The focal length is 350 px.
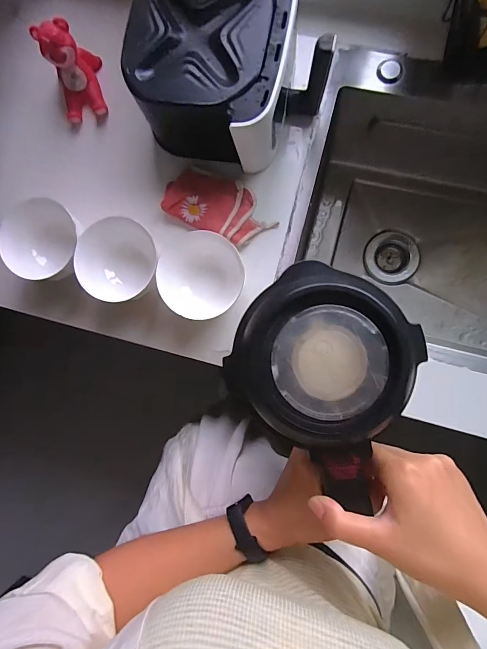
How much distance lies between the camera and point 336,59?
1.819 ft

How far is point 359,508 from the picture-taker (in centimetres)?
27.5

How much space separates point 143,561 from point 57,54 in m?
0.680

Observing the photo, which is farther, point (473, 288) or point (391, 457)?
point (473, 288)

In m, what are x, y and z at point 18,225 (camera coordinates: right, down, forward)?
(-0.342, -0.150, 0.531)

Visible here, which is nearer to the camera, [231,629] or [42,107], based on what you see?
[231,629]

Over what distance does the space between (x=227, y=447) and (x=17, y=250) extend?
1.429ft

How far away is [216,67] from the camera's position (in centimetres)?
44.2

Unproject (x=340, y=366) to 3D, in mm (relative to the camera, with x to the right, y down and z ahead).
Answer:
(68, 29, 243)

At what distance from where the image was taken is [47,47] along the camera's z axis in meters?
0.516

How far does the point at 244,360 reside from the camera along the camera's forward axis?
278mm

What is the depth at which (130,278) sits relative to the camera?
0.562 meters

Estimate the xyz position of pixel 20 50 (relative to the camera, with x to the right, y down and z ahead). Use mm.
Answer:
(-387, -476, 606)

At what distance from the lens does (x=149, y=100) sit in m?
0.468

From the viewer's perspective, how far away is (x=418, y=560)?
0.773 ft

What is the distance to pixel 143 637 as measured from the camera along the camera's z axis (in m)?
0.206

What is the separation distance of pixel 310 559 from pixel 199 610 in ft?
0.553

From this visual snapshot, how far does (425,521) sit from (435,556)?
0.021 meters

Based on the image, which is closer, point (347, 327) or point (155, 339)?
point (347, 327)

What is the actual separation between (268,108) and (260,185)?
13.0 cm

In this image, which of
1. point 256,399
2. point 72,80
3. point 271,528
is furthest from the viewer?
point 72,80

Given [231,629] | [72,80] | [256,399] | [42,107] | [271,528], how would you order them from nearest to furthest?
[231,629], [256,399], [271,528], [72,80], [42,107]

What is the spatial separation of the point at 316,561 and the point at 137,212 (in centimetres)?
62.2
